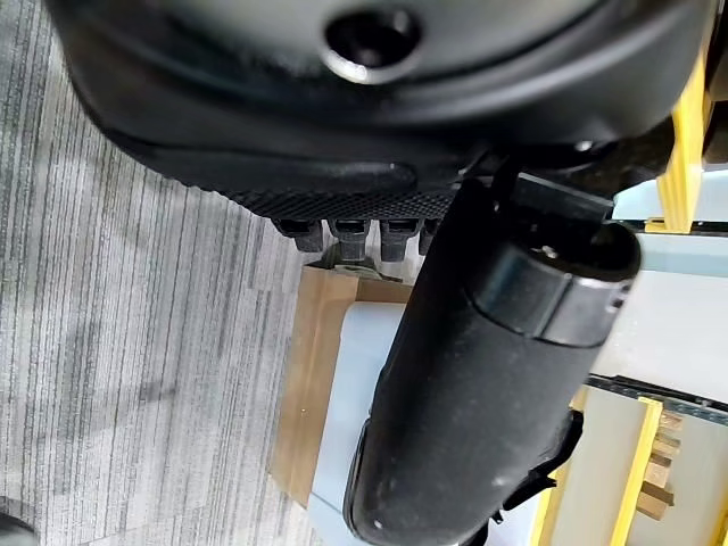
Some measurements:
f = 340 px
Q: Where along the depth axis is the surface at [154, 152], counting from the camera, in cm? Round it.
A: 6 cm
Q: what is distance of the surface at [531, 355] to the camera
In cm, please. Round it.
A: 7 cm
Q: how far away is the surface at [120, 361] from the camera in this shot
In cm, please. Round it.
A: 56 cm
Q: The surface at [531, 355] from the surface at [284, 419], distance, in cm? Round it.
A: 82 cm
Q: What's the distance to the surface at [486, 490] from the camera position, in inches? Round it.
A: 3 in
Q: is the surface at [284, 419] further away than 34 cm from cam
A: Yes
